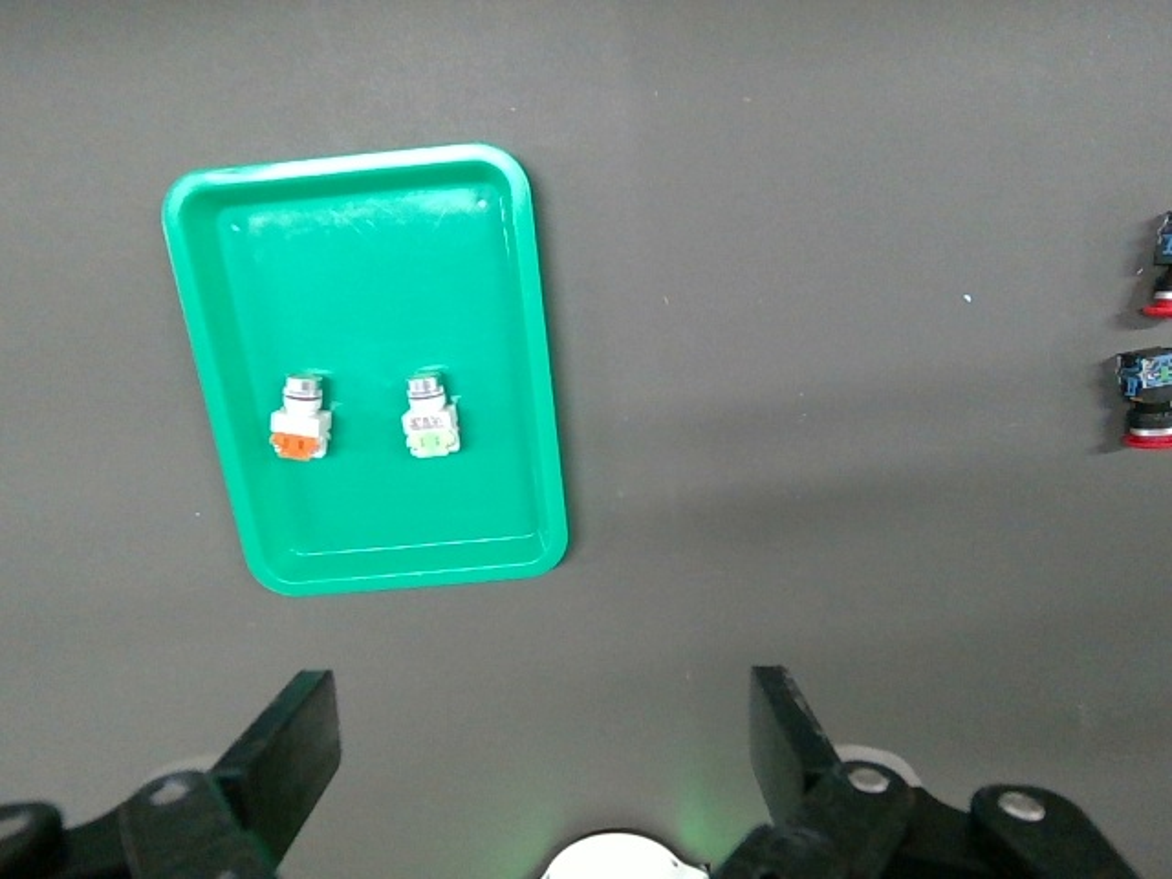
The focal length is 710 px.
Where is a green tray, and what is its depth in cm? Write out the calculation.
Position in the image: (363, 273)
Edge pixels: (341, 157), (389, 588)
Size in pixels = √((389 − 341)² + (588 − 157)²) = 434 px
Physical size ≈ 33.3 cm
Distance from the camera = focal length × physical size / size in pixels = 710 × 33.3 / 434 = 54.5 cm
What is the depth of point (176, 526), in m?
0.596
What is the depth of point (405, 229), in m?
0.529
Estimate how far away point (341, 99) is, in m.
0.505
